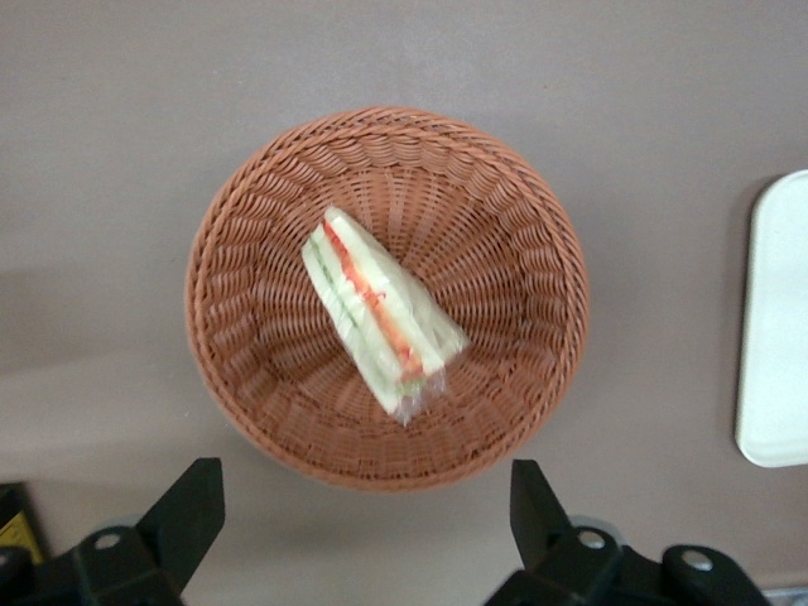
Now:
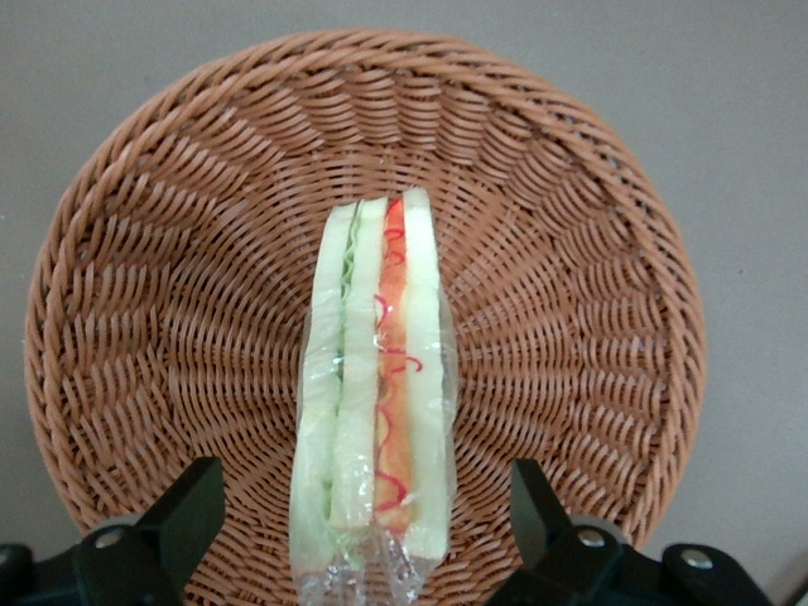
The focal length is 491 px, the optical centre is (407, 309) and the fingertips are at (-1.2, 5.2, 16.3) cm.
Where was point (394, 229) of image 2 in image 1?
[333, 237]
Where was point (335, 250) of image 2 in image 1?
[315, 270]
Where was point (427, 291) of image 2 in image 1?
[364, 257]
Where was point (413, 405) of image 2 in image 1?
[391, 313]
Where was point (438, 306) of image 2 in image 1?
[375, 260]
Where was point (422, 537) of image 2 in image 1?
[429, 363]
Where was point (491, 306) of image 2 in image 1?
[416, 230]
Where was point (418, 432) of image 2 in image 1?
[400, 322]
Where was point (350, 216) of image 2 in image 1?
[310, 247]
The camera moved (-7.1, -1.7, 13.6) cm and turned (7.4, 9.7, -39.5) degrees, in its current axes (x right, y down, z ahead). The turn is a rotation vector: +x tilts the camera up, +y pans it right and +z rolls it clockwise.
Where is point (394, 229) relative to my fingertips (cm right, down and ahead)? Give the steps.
Same point in image 1: (333, 237)
Lens distortion: small
Corrected for the turn = (333, 237) rotated by (-7.4, -9.7, 39.5) degrees = (297, 236)
Parallax in x = 297 - 394 = -97 px
Pixels from centre = 297 - 407 = -110 px
Depth = (focal length · move right - pixels from centre · move ahead) / parallax = (491 · (-7.1) - (-110) · 13.6) / (-97) = (-3486.1 - (-1496)) / (-97) = -1990.1 / (-97) = 20.5 cm
Right of the camera = (x - centre x) · depth / focal length = (394 - 407) · 20.5 / 491 = -0.5 cm
Down from the camera = (y - centre y) · depth / focal length = (229 - 309) · 20.5 / 491 = -3.3 cm
From the fingertips = (right, down, depth) - fingertips = (-0.5, -3.3, 20.5) - (-1.2, 5.2, 16.3) = (0.7, -8.5, 4.2) cm
Is that point where the fingertips would close? no
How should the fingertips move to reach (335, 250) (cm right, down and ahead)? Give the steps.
Same point in image 1: (315, 270)
Lens distortion: small
Corrected for the turn = (315, 270) rotated by (-7.4, -9.7, 39.5) degrees = (260, 249)
Parallax in x = 260 - 335 = -75 px
Pixels from centre = 260 - 407 = -147 px
Depth = (focal length · move right - pixels from centre · move ahead) / parallax = (491 · (-7.1) - (-147) · 13.6) / (-75) = (-3486.1 - (-1999.2)) / (-75) = -1486.9 / (-75) = 19.8 cm
Right of the camera = (x - centre x) · depth / focal length = (335 - 407) · 19.8 / 491 = -2.9 cm
Down from the camera = (y - centre y) · depth / focal length = (250 - 309) · 19.8 / 491 = -2.4 cm
From the fingertips = (right, down, depth) - fingertips = (-2.9, -2.4, 19.8) - (-1.2, 5.2, 16.3) = (-1.7, -7.6, 3.5) cm
Is that point where the fingertips would close? no
